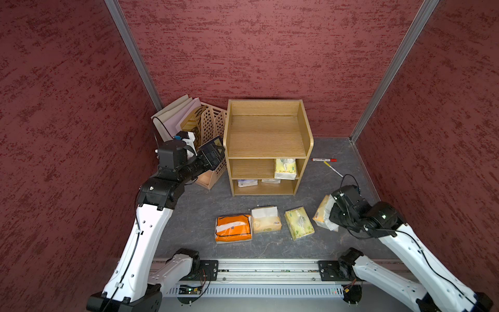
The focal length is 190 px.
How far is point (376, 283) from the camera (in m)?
0.573
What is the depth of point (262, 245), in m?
0.820
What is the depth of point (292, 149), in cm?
74.8
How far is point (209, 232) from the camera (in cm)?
85.7
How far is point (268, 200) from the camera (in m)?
0.957
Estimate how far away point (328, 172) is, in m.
1.070
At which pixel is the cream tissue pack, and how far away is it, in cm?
(266, 219), 83.8 cm
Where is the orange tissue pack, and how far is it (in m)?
(235, 228), 0.797 m
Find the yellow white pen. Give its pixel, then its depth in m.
(326, 163), 1.100 m
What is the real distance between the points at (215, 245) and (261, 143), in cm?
48.5
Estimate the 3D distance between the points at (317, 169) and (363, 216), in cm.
60.7
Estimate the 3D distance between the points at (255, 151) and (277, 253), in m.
0.447
